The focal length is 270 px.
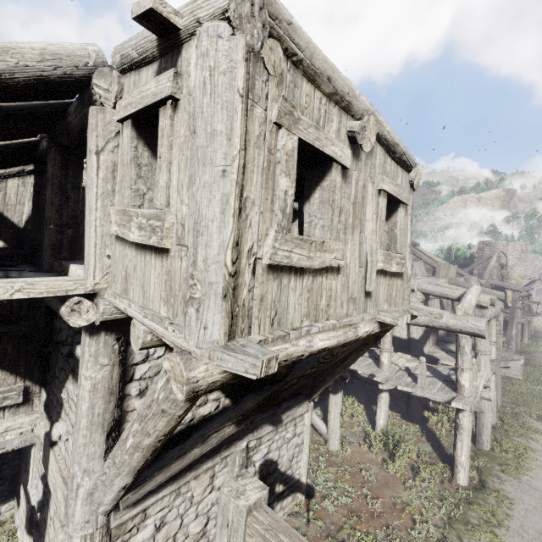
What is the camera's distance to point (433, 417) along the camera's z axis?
11.2 m

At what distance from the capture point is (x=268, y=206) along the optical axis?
2.42 meters

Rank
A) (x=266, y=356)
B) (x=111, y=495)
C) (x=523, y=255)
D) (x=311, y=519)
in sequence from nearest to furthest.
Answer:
1. (x=266, y=356)
2. (x=111, y=495)
3. (x=311, y=519)
4. (x=523, y=255)

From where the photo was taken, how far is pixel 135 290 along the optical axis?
2.94 m

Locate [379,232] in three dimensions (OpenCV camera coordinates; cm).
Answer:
(171, -60, 425)

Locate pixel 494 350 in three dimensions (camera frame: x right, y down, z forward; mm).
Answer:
(9328, 3310, 11328)

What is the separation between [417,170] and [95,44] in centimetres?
531

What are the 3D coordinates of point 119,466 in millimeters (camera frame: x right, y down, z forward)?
(-1583, 2044, 2838)

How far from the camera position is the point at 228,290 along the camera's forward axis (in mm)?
2055

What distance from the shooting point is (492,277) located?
28.6 metres

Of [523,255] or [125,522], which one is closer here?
[125,522]

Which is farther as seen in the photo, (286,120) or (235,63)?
(286,120)

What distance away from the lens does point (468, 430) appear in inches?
317

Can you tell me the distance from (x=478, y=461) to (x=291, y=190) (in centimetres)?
1150

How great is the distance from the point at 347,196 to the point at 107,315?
128 inches

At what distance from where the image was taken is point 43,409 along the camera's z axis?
197 inches

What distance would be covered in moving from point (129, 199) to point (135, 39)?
1.66m

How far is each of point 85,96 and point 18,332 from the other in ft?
13.3

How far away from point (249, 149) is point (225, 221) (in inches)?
26.1

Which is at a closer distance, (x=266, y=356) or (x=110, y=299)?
(x=266, y=356)

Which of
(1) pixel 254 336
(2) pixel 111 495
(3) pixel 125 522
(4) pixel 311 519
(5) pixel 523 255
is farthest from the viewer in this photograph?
(5) pixel 523 255

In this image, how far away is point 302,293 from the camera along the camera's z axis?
2879mm

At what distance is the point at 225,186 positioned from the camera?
1.99m
